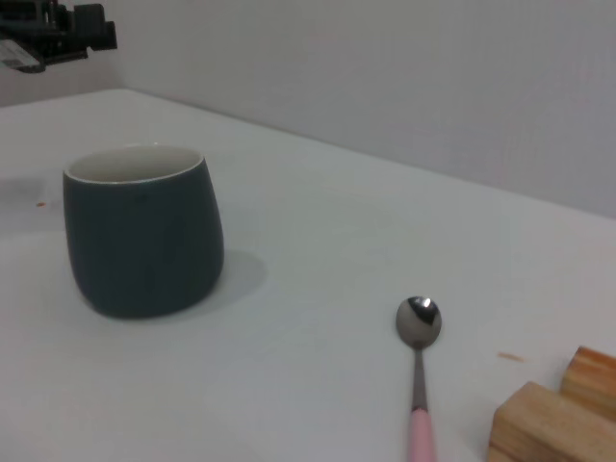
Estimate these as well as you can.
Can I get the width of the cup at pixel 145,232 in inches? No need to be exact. 4 inches
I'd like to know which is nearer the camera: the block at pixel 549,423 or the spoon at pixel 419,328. the block
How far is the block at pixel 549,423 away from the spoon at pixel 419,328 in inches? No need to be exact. 4 inches
